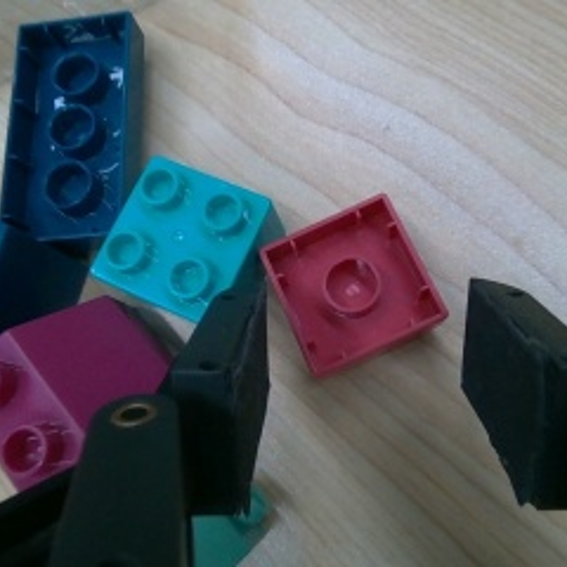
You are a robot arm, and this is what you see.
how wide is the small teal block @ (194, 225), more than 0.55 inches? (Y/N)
Y

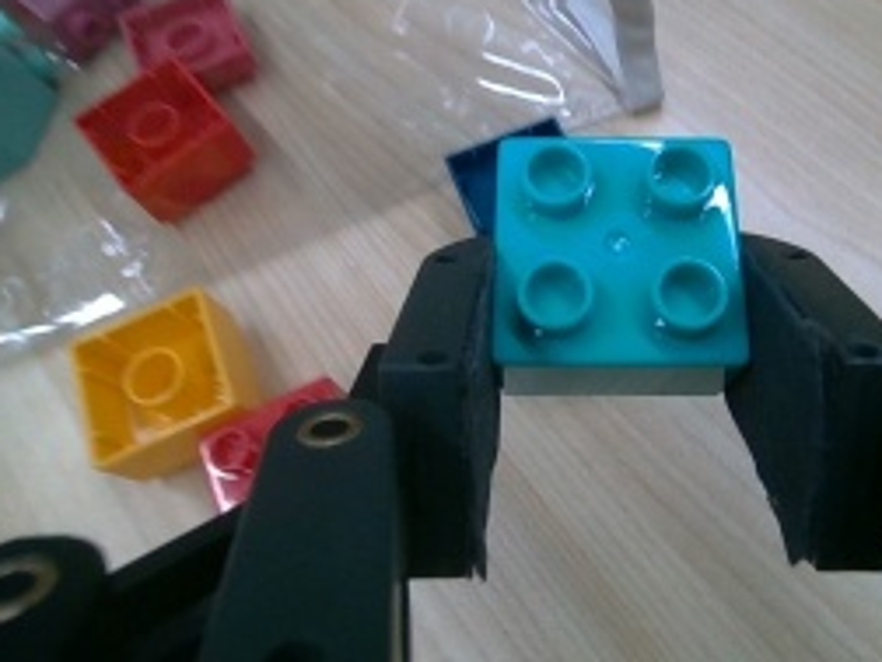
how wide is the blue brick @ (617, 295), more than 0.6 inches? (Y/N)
Y

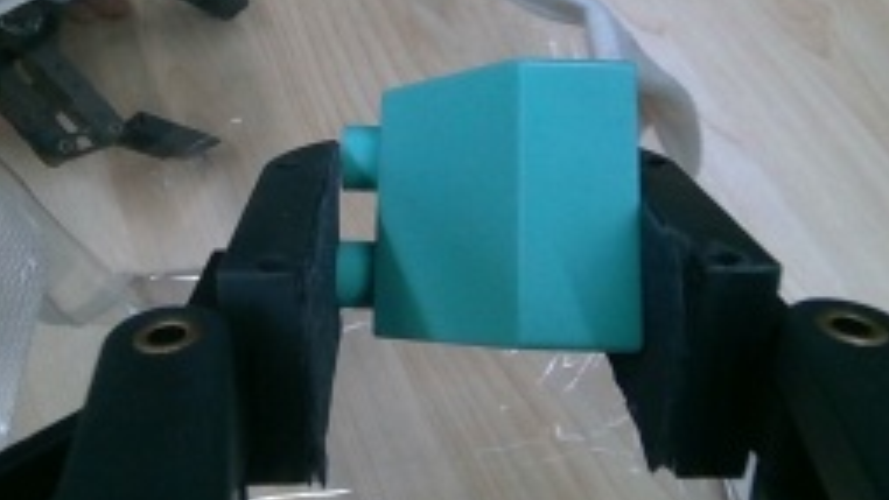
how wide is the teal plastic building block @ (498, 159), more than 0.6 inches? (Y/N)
Y

